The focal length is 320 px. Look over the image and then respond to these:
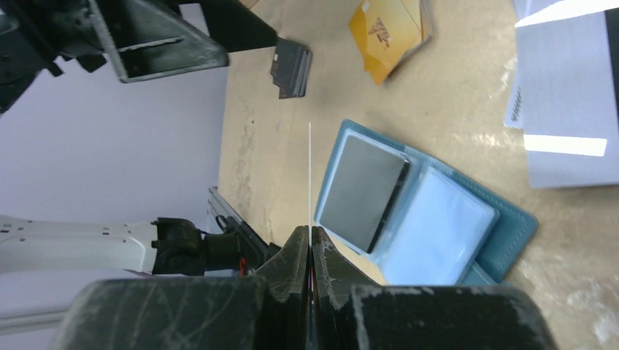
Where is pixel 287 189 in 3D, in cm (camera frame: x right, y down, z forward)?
(-3.8, 1.3, 43.4)

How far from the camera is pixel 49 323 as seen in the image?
67.9 centimetres

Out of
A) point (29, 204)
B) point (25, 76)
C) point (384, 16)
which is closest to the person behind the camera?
point (384, 16)

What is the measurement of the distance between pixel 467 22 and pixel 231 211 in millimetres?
559

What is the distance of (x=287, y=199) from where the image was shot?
0.432 m

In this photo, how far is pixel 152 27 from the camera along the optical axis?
8.97 inches

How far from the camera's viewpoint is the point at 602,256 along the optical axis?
14.1 cm

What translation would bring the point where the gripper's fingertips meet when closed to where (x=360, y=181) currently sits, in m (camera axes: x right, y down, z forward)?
(0.038, -0.024, 0.101)

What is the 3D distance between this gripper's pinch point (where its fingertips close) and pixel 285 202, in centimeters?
29.3

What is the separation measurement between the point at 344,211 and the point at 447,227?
8.9 cm

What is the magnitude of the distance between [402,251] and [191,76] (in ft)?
2.219

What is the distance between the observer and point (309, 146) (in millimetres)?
380

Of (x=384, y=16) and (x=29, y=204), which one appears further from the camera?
(x=29, y=204)

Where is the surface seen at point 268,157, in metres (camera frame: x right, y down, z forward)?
(-0.074, -0.034, 0.500)

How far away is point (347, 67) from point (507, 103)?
0.174 meters

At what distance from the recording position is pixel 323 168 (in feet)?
1.156

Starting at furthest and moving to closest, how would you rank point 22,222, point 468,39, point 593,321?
point 22,222, point 468,39, point 593,321

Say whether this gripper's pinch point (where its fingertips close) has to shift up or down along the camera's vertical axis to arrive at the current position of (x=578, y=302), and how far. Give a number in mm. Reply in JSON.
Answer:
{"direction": "down", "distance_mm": 32}

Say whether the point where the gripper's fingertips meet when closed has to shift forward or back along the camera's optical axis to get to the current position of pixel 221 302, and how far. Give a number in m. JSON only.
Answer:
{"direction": "back", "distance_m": 0.117}

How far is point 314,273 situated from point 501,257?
0.135 m

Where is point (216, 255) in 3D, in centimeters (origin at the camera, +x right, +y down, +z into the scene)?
(-16.4, 12.7, 52.5)

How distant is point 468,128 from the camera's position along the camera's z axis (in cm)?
20.1

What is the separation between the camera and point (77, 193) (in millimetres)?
678

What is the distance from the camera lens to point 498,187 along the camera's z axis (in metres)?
0.184

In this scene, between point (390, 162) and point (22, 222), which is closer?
point (390, 162)

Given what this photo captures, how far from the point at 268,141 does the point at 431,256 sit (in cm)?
34.5

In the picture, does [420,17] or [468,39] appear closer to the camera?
[468,39]
